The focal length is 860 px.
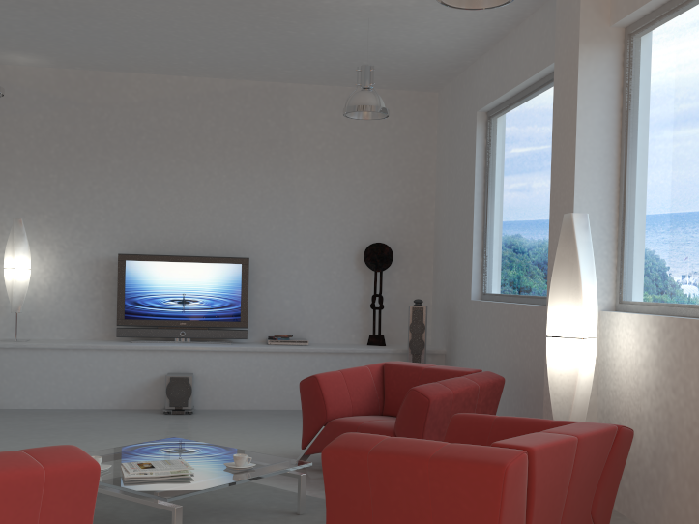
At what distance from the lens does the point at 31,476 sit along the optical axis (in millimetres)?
2988

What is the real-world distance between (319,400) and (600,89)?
109 inches

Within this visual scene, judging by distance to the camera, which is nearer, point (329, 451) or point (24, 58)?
point (329, 451)

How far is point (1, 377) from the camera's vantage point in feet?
27.6

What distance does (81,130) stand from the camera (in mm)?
9144

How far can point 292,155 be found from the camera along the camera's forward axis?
9486 mm

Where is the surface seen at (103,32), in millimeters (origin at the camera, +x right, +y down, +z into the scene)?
(-2184, -2039, 7740)

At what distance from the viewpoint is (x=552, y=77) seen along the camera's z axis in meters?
6.67

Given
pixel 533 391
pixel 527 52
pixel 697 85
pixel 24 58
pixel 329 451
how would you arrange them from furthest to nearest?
pixel 24 58
pixel 527 52
pixel 533 391
pixel 697 85
pixel 329 451

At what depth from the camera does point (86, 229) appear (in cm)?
913

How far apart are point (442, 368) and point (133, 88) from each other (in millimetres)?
5003

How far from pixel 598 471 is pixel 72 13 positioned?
570cm

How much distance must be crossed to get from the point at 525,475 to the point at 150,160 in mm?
6939

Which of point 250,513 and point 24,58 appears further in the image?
point 24,58

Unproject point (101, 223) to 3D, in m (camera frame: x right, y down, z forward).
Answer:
(-2.63, -0.40, 9.16)

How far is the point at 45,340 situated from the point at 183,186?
7.08ft

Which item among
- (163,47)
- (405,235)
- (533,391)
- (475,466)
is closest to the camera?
(475,466)

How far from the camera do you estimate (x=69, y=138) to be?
913 centimetres

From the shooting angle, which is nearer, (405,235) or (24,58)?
(24,58)

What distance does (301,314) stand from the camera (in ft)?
31.1

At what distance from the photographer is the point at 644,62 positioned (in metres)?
5.29

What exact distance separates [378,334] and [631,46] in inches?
185

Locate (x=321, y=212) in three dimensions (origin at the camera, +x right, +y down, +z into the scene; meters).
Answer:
(-0.31, -0.55, 9.53)
